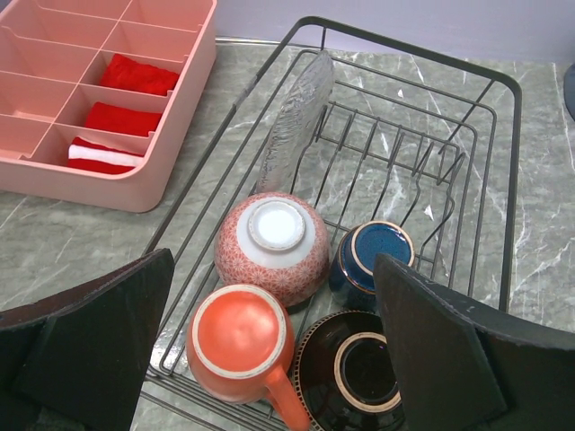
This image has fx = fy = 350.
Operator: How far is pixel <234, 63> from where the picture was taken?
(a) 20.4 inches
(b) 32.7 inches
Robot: (a)
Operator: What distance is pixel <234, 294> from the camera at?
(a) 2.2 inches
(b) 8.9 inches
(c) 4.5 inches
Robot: (b)
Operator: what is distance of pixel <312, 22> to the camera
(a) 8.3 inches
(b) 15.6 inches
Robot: (b)
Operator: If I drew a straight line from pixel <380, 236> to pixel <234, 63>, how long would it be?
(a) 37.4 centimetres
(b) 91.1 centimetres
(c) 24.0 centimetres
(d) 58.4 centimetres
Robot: (a)
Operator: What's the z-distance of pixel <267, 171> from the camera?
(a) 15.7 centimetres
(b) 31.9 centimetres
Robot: (b)
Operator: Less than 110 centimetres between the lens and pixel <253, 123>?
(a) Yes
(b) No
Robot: (a)
